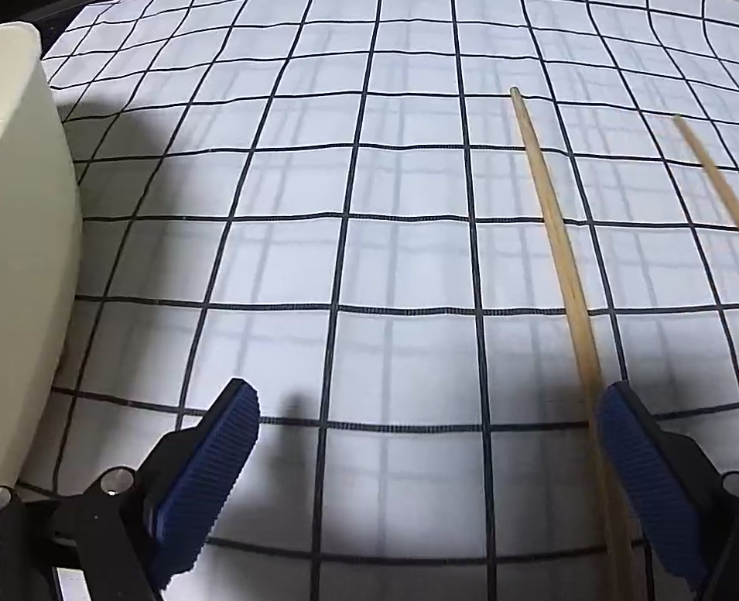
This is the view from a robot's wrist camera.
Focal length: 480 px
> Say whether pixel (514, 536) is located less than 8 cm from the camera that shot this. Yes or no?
no
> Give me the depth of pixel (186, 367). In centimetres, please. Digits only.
15.0
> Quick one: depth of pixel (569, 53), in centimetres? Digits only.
22.7
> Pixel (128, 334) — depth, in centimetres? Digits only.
15.8
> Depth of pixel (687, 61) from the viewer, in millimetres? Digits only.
225
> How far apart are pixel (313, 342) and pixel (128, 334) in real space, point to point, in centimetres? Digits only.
7.1
